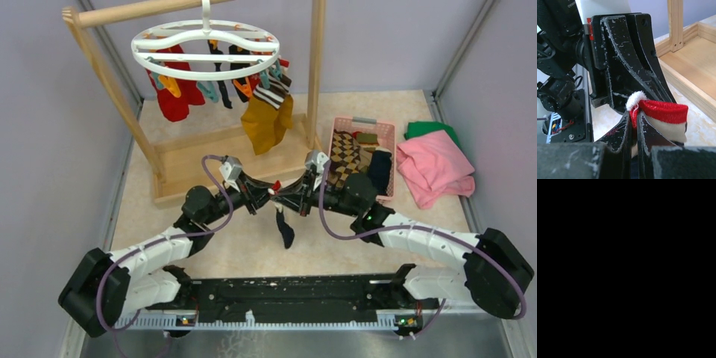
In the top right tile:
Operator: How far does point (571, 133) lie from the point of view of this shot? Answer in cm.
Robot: 45.0cm.
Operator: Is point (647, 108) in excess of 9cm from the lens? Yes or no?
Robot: yes
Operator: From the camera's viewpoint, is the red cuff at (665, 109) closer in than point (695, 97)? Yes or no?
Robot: yes
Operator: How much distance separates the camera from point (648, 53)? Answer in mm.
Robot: That's 160mm.
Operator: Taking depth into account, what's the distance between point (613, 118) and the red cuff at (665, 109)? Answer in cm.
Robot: Looks like 33.3cm.
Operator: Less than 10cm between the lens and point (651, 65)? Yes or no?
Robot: no
